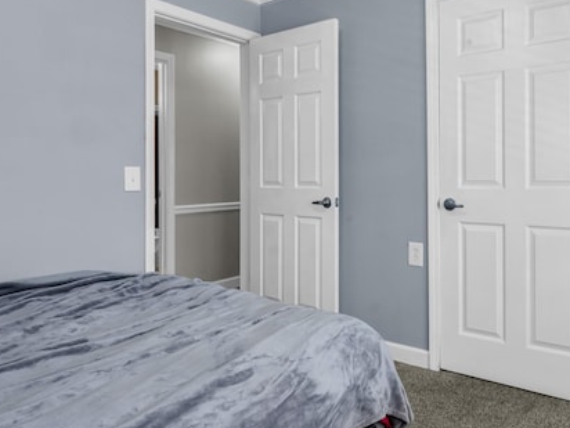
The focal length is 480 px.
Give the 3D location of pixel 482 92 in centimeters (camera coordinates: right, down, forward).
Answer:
(107, -66, 253)

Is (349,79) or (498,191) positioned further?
(349,79)

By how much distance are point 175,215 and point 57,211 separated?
1.91 m

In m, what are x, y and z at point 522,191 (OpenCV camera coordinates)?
(1.22, -0.12, 2.44)

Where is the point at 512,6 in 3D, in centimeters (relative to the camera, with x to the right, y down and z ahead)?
(119, -108, 240)

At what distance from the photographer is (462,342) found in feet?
8.91

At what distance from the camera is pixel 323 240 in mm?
3109

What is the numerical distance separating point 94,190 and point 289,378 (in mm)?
1742

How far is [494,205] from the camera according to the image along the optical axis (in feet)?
8.32

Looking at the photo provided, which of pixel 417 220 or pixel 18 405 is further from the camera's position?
pixel 417 220

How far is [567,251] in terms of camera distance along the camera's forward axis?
2338mm

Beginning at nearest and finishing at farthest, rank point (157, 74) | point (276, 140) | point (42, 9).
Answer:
point (42, 9)
point (276, 140)
point (157, 74)

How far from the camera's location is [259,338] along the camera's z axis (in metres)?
1.37

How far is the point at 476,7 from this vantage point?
8.25ft

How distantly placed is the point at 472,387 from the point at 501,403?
7.9 inches

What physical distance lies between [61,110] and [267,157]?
55.0 inches

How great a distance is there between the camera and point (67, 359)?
4.25ft

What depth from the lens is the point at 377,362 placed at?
5.11 feet

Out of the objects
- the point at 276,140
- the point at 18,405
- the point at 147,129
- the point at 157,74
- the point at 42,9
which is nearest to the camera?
the point at 18,405

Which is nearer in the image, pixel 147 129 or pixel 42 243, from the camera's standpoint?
pixel 42 243

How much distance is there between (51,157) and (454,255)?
2.20 metres

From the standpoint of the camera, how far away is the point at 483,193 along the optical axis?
2565 millimetres

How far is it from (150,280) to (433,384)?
5.25 feet
